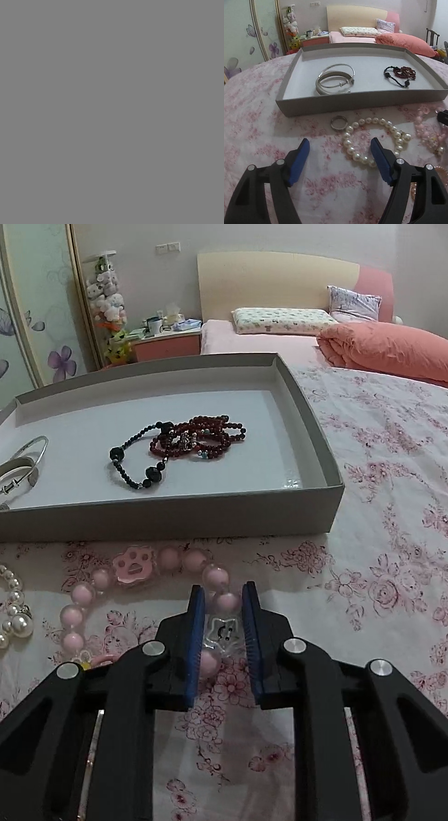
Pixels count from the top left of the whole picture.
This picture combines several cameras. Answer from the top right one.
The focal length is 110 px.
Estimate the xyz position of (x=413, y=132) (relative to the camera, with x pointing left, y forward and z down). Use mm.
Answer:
(-109, 123, 28)

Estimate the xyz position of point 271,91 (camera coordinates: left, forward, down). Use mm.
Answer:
(134, 196, -44)

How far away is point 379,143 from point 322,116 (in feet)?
0.273

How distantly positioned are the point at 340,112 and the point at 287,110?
73 millimetres

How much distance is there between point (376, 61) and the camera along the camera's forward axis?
246mm

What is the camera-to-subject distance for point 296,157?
74 mm

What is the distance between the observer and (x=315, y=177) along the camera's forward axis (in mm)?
100

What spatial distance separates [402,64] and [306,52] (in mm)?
266

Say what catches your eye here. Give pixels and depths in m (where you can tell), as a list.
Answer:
- pearl bracelet [347,143]
- silver bangles [335,80]
- silver ring [338,122]
- grey cardboard tray [364,102]: 0.140 m

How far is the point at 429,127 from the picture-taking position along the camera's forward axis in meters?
0.124

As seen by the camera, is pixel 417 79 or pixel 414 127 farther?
pixel 417 79

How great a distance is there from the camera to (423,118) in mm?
135

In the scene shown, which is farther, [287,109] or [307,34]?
[307,34]

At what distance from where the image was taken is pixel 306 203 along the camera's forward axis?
0.265 ft

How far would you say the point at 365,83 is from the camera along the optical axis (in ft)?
0.614

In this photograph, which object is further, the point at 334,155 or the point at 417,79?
the point at 417,79

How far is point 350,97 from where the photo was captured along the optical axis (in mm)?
130

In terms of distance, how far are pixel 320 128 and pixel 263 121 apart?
0.100m
